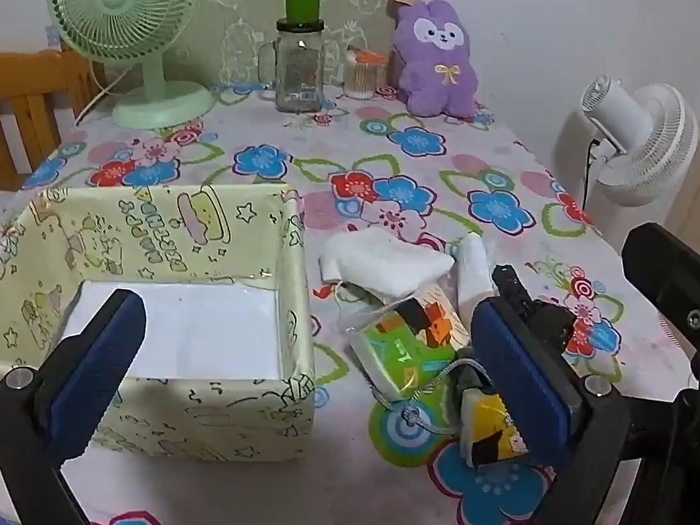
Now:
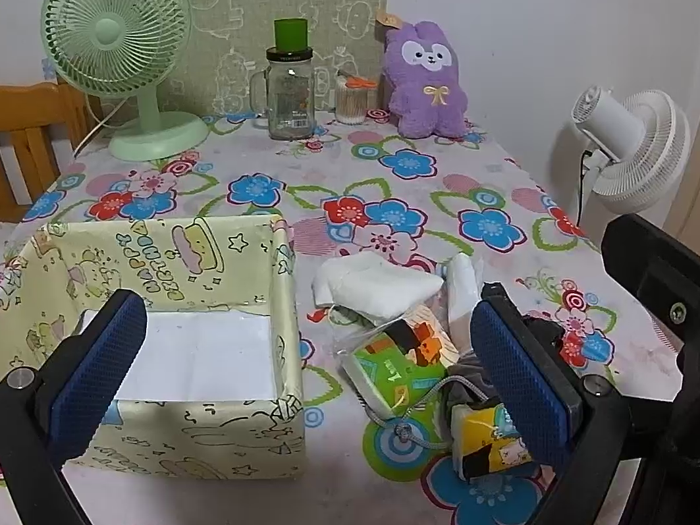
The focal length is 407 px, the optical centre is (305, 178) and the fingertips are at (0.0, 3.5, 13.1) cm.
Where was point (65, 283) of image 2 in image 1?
[64, 252]
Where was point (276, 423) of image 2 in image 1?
[286, 404]
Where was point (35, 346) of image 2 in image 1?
[31, 317]
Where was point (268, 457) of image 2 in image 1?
[273, 439]
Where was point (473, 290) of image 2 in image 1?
[483, 271]
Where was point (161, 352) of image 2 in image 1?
[162, 325]
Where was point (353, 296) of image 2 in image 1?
[361, 272]
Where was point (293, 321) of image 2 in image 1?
[305, 295]
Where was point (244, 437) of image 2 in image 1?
[251, 417]
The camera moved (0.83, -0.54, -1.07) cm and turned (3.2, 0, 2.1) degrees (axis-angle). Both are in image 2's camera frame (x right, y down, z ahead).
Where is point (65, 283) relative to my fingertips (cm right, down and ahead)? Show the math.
Match in image 1: (64, 252)
Lens distortion: too large to triangulate
Estimated depth: about 28.0 cm
Right of the camera: about -19.5 cm
Down from the camera: about 8.5 cm
From the fingertips = (right, down, depth) - fingertips = (-19.5, 8.5, 28.0) - (0.0, 3.5, 13.1) = (-19.5, 5.0, 14.9) cm
Between the fingers? no
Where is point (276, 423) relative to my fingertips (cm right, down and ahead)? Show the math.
Match in image 1: (286, 404)
Lens distortion: too large to triangulate
Estimated depth: about 15.6 cm
Right of the camera: about -1.3 cm
Down from the camera: about 10.8 cm
From the fingertips = (right, down, depth) - fingertips = (-1.3, 10.8, 15.6) - (0.0, 3.5, 13.1) = (-1.3, 7.3, 2.5) cm
Between the fingers? no
